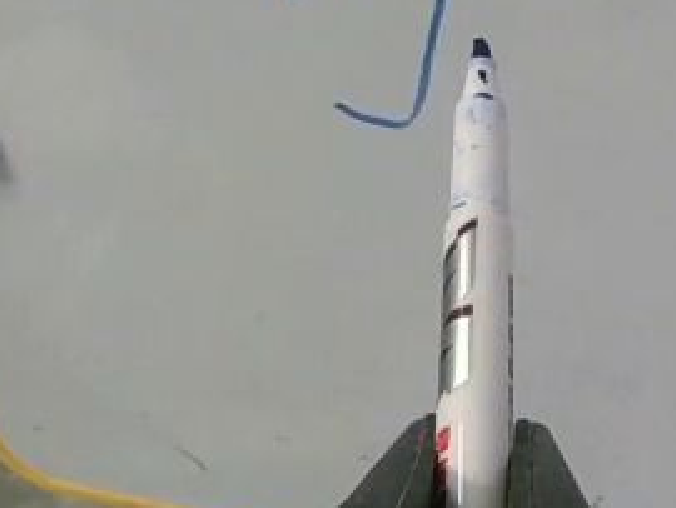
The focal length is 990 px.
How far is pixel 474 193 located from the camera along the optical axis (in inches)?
5.46

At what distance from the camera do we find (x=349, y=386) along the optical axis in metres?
0.29

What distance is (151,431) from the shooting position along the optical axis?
1.072 feet

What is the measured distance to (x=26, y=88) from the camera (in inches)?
10.56

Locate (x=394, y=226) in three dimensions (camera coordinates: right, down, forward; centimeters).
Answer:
(1.5, -0.7, 25.4)

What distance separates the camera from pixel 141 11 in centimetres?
24.4

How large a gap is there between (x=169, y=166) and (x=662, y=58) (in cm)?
12.9

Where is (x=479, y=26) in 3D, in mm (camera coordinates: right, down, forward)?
(31, -50, 216)

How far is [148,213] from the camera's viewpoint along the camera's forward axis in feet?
0.91

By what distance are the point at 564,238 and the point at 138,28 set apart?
0.370ft

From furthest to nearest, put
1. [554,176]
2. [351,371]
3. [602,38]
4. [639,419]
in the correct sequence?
1. [351,371]
2. [639,419]
3. [554,176]
4. [602,38]

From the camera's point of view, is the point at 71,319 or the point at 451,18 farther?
the point at 71,319

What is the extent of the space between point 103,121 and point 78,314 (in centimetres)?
7.0

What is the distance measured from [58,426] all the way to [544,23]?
0.21 metres

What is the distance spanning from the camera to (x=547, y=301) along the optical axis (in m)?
0.25

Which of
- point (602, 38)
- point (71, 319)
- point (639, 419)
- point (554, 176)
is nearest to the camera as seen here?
point (602, 38)

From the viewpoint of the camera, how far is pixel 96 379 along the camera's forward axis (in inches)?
12.68

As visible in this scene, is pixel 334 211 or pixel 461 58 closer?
pixel 461 58

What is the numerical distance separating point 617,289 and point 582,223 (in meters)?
0.02

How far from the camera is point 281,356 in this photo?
0.958ft

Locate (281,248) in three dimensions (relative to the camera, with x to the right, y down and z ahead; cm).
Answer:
(-1.4, -0.1, 27.0)

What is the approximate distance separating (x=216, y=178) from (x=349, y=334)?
56mm

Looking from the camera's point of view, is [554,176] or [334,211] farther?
[334,211]
